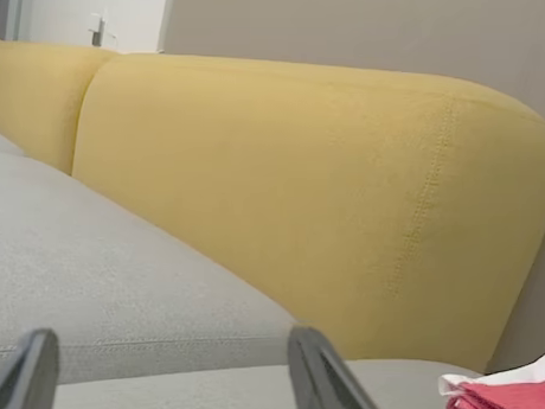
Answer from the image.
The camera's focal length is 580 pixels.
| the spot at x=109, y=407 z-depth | 13.8 inches |
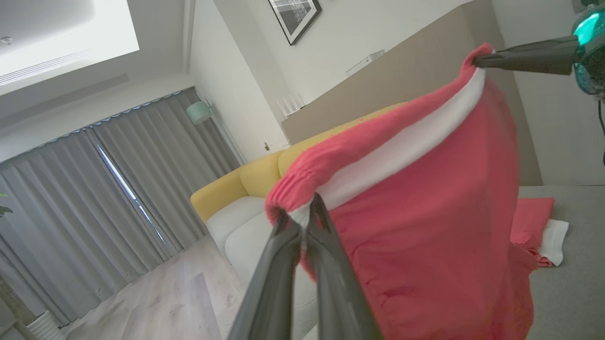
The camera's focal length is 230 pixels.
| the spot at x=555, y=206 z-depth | 18.6 inches |
